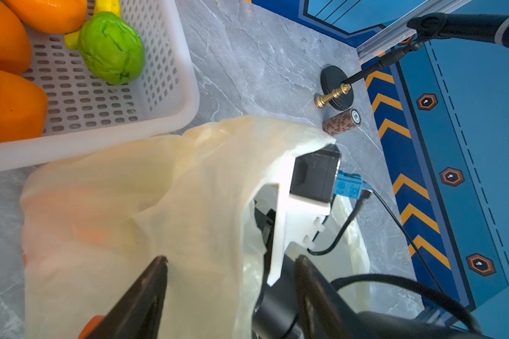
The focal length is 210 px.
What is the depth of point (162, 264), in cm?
8.5
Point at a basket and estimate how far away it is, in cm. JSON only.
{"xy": [100, 115], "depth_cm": 26.3}
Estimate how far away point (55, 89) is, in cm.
24.6
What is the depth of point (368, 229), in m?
0.49
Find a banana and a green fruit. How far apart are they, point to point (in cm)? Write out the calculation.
Banana: at (110, 3), depth ≈ 26.8 cm
Green fruit: at (110, 45), depth ≈ 22.3 cm
Offset across the image ≈ 7.6 cm
Depth offset = 26.8 - 22.3 = 4.5 cm
Straight-line distance = √(offset across the image² + depth offset²) = √(7.6² + 4.5²) = 8.8 cm
